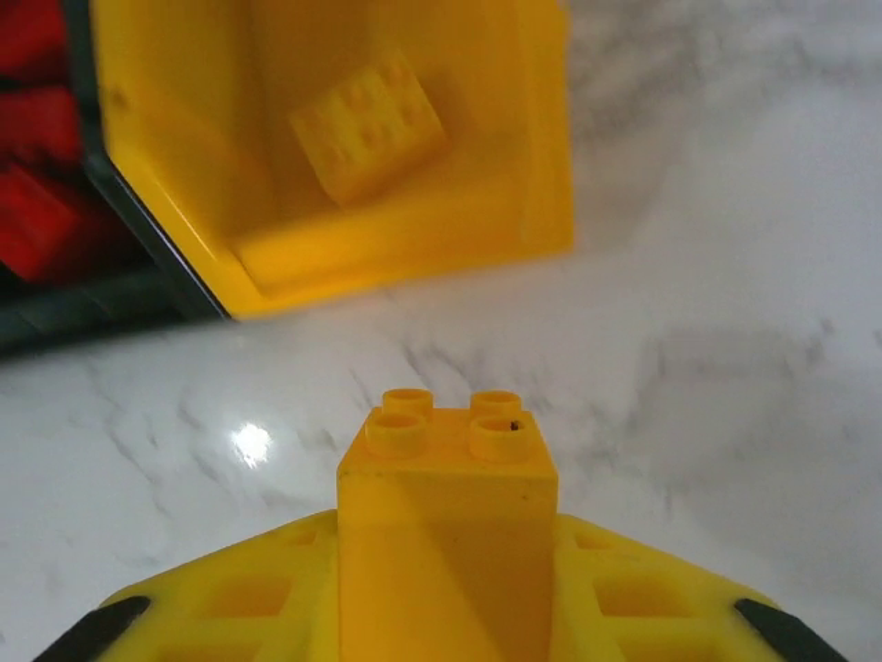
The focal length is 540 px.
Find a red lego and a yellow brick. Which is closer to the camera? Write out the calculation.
Red lego: pixel (37, 117), depth ~ 20.6 cm
Yellow brick: pixel (448, 490), depth ~ 7.7 cm
Depths: 7.7 < 20.6
Closer: yellow brick
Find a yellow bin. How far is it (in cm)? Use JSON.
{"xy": [215, 88], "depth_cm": 19.6}
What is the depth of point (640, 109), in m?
0.197
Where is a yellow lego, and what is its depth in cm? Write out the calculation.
Pixel: (372, 130)
Endpoints: (311, 164), (427, 98)
Apparent span = sqrt((427 - 311)**2 + (164 - 98)**2) = 133 px
Actual span ~ 4.8 cm
Distance = focal length * actual span / apparent span = 540 * 4.8 / 133 = 19.5 cm
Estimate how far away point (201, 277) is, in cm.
17.6
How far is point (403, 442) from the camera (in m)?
0.081
